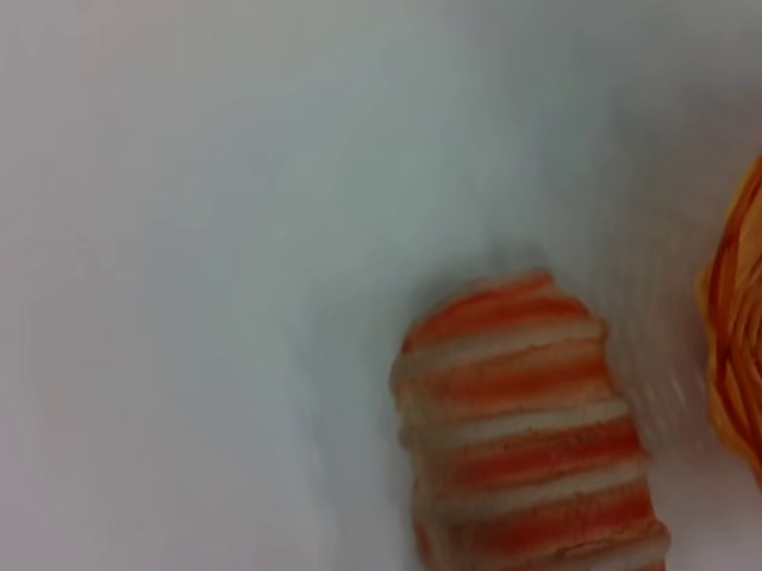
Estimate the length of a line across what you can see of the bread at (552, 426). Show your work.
Actual span ≈ 5.8 cm
Edge pixels: (406, 449), (632, 415)
Span in the image = sqrt((632 - 406)^2 + (449 - 415)^2) = 229 px
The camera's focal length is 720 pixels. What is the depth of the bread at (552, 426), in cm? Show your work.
Distance from the camera = focal length * actual span / span in the image = 720 * 5.8 / 229 = 18.2 cm
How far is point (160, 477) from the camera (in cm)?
19.1
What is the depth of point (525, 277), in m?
0.19
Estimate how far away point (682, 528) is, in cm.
21.1
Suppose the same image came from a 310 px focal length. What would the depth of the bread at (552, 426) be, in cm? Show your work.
Distance from the camera = focal length * actual span / span in the image = 310 * 5.8 / 229 = 7.9 cm
